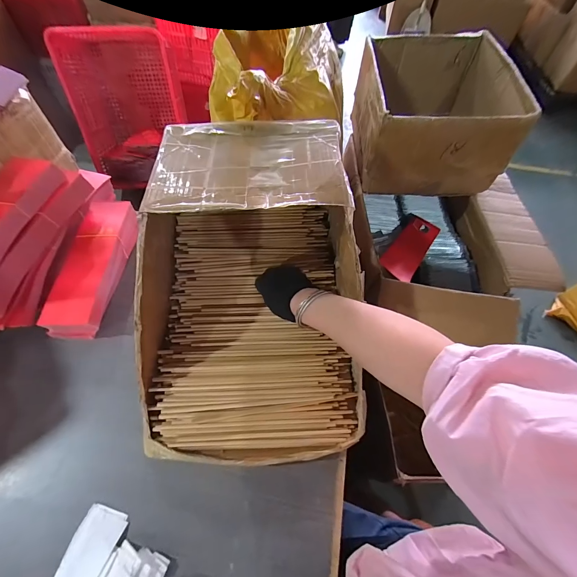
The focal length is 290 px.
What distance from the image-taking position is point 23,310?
47.5cm

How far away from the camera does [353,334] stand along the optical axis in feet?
1.14

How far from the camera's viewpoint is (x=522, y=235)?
663 mm

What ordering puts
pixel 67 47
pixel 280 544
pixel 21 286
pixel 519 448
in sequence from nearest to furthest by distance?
pixel 519 448 < pixel 280 544 < pixel 21 286 < pixel 67 47

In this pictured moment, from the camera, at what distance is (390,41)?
0.73m

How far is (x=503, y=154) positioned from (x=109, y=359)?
84.4 cm

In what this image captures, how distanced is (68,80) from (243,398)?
1537 mm

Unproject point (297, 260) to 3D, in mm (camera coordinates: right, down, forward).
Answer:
(17, -53, 558)

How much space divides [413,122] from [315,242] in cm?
28.6

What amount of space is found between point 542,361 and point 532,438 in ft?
0.29

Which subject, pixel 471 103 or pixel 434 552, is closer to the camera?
pixel 434 552

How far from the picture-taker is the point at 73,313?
1.544ft

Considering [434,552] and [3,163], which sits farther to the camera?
[3,163]

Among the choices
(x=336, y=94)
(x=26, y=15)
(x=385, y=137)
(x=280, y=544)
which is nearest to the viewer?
(x=280, y=544)

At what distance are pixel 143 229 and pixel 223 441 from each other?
30.0cm

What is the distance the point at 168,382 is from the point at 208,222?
0.29 metres

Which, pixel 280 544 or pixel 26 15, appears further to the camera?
pixel 26 15

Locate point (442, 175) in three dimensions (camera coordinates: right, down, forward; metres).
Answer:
(0.336, -0.246, 0.635)

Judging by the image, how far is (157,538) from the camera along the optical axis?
37.6 cm

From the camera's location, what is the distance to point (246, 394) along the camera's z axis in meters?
0.41

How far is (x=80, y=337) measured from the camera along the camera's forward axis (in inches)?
19.14

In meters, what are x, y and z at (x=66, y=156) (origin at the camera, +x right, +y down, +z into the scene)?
(-0.478, -0.285, 0.628)

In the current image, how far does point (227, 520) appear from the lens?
0.39 metres
